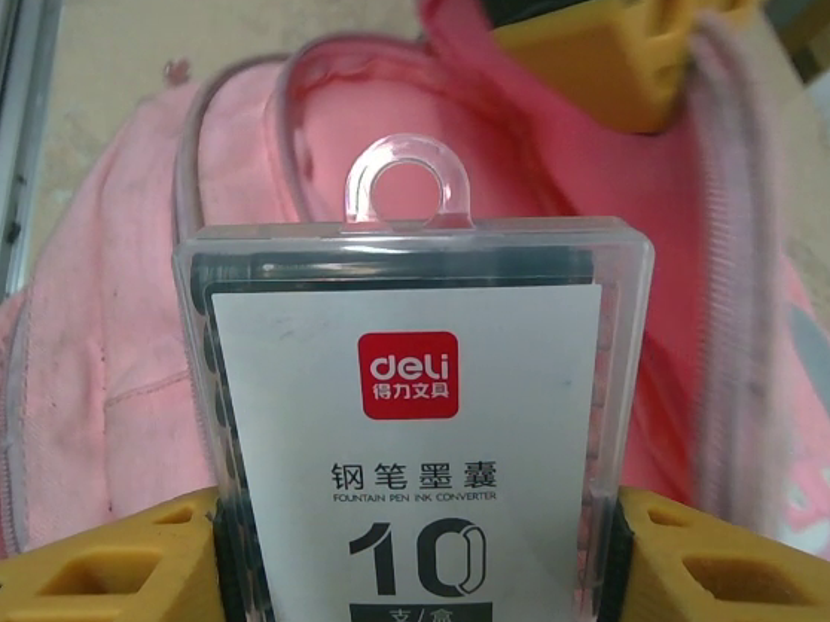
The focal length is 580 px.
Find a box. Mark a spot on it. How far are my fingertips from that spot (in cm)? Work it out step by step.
Where the fingertips would meet: pixel (431, 530), depth ≈ 9.4 cm
Box: pixel (409, 401), depth ≈ 7.3 cm
Forward = object depth − fingertip depth = 7.3 − 9.4 = -2.1 cm
Right of the fingertips ≈ -0.3 cm
Down from the fingertips ≈ -2.4 cm
Straight-line distance = √(forward² + right² + down²) = √((-2.1)² + (-0.3)² + (-2.4)²) = 3.2 cm
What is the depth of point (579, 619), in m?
0.084
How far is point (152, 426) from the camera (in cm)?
15.5
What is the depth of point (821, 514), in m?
0.266
